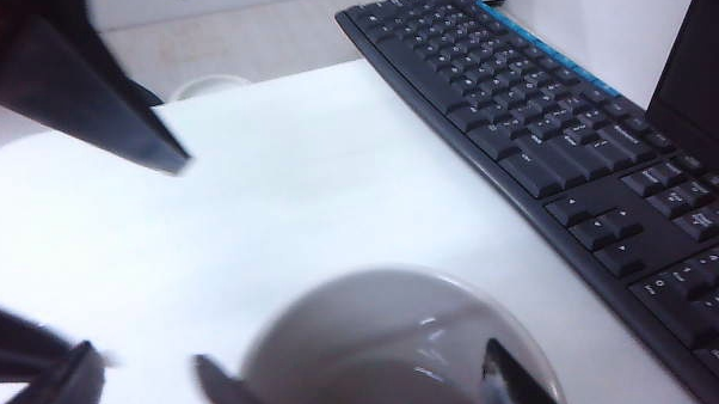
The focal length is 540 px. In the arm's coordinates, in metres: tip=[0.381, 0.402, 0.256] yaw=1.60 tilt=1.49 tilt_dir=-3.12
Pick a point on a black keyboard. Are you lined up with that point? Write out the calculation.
Black keyboard: at (552, 127)
Spot straight below the gripper: below the image
Error right in the image ≈ 0.151 m
Error up in the image ≈ 0.255 m
Image right, in the arm's axes = (cos(yaw), sin(yaw)) = (cos(1.60), sin(1.60)) = (-0.029, 1.000)
Image up, in the arm's axes = (-sin(yaw), cos(yaw)) = (-1.000, -0.029)
Move = error right × image right + error up × image up = 0.151 × (-0.029, 1.000) + 0.255 × (-1.000, -0.029) = (-0.259, 0.144) m
Target = tip + move = (0.381, 0.402) + (-0.259, 0.144) = (0.122, 0.546) m
Distance to move = √((-0.259)² + 0.144²) = 0.296 m
Lined up (within 0.02 m)? 0.296 ≥ 0.02, so no
